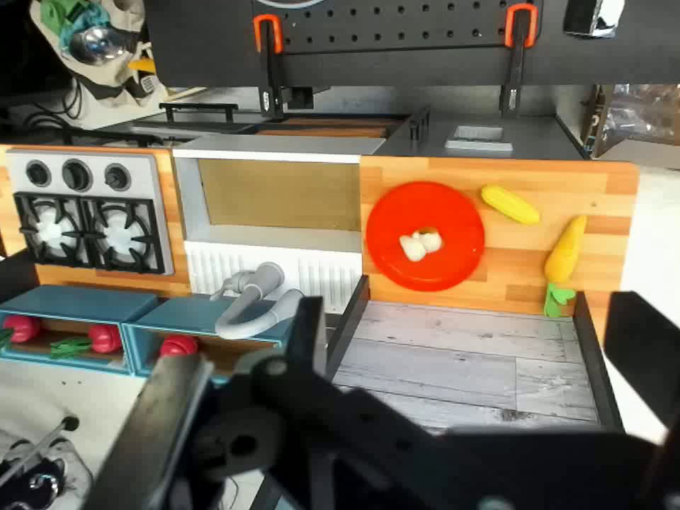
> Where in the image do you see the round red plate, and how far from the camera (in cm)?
[450, 212], 75.0 centimetres
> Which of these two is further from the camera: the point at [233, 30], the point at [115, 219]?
That's the point at [115, 219].
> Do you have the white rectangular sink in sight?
yep
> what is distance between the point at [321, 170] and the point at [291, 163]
Roughly 5.5 centimetres in a straight line.
